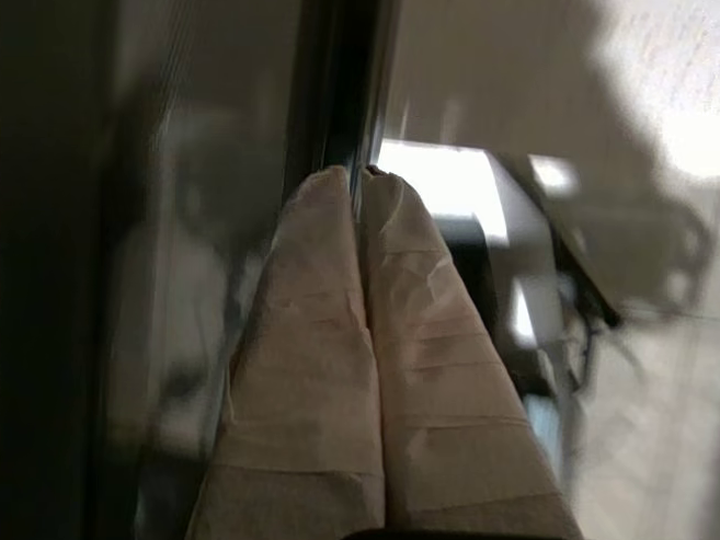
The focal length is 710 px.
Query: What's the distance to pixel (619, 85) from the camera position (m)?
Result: Depth: 0.306m.
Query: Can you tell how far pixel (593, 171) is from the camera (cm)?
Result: The camera is 31.8cm from pixel (593, 171).
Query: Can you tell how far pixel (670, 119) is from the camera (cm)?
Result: Close to 30.7cm.
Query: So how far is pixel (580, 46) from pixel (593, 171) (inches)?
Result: Around 2.1in, point to point.
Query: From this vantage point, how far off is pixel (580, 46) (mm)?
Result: Looks like 304mm.
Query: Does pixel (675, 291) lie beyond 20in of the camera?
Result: no
